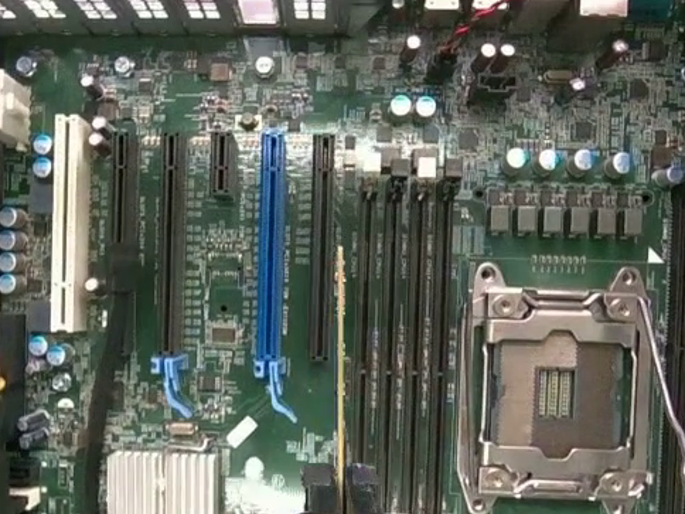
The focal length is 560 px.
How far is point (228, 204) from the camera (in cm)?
23.1
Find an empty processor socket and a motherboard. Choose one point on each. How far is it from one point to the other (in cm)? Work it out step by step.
Empty processor socket: at (555, 388), depth: about 22.5 cm
Motherboard: at (228, 292), depth: about 23.2 cm
Offset in the image plane: about 13.9 cm
Depth offset = 23.2 - 22.5 = 0.7 cm
Total distance = sqrt(offset in the image plane^2 + depth offset^2) = sqrt(13.9^2 + 0.7^2) = 13.9 cm
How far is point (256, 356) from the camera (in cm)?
22.1
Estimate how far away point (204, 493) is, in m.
0.223
